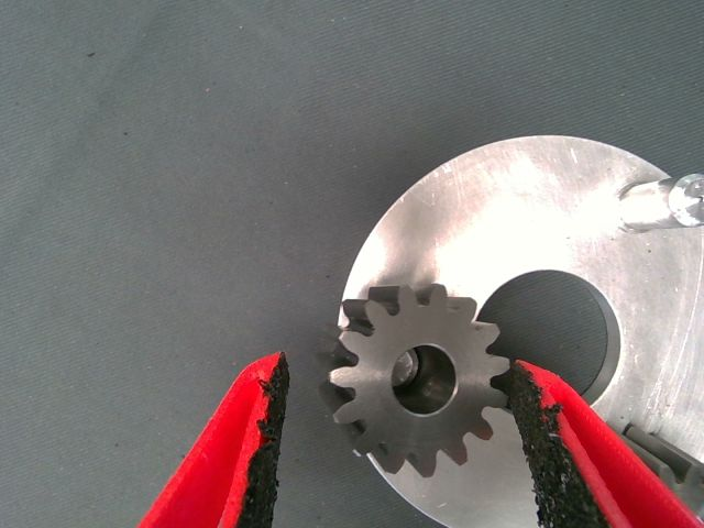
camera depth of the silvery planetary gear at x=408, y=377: 4 inches
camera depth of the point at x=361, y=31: 5 inches
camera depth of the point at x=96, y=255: 5 inches
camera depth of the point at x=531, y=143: 5 inches
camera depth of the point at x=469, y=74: 6 inches
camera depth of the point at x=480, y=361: 4 inches
